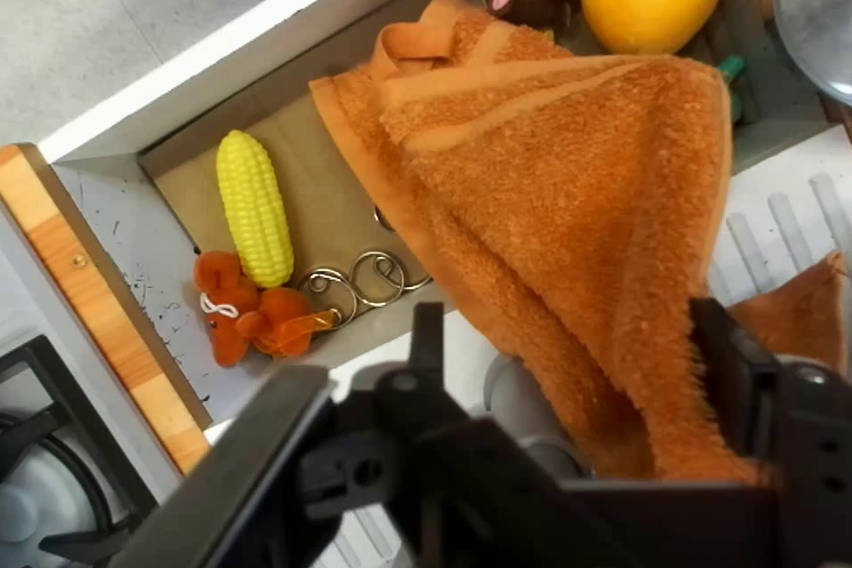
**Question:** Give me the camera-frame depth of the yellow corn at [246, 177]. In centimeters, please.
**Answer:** I'd estimate 37.8 cm.

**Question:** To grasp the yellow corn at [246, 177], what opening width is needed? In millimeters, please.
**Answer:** Just about 33 mm.

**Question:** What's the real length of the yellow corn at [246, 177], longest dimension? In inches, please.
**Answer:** Estimated 3.7 in.

